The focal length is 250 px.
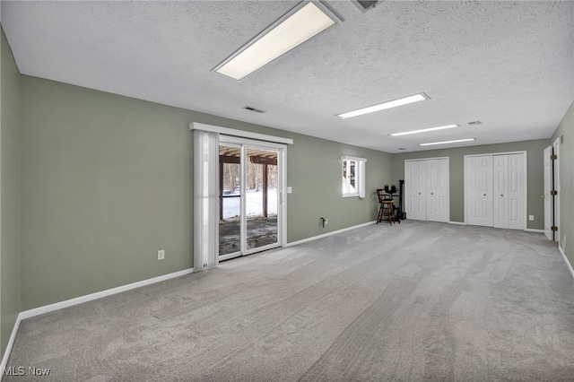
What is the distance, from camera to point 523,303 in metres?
2.61

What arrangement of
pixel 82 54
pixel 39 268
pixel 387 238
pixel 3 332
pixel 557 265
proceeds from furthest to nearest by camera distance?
1. pixel 387 238
2. pixel 557 265
3. pixel 39 268
4. pixel 82 54
5. pixel 3 332

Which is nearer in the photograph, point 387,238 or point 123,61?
point 123,61

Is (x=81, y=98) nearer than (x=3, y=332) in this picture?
No

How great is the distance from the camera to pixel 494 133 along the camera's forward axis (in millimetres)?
5344

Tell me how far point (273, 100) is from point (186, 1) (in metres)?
1.81

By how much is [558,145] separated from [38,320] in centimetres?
780

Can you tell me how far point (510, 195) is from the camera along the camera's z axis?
6668 millimetres

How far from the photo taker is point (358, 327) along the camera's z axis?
222 centimetres

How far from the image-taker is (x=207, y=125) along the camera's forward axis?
3.73 m

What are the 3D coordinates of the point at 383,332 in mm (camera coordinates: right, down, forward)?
(824, 1207, 2152)

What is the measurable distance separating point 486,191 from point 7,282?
9329 mm

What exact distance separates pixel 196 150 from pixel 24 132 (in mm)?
1733

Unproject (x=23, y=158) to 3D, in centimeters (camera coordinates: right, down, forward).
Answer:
(-254, -32, 243)

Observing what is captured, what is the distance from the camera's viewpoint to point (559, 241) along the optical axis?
4.75 meters

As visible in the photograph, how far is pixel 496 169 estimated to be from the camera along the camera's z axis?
689cm

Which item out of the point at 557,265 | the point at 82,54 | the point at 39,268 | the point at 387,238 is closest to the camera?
the point at 82,54

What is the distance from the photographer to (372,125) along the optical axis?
4688 millimetres

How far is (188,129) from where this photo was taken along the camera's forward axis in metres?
3.66

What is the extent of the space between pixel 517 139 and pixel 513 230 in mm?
2320

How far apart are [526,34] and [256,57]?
2.03 m

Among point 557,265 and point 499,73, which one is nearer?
point 499,73

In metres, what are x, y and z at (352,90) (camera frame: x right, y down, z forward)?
(0.75, -1.16, 2.89)
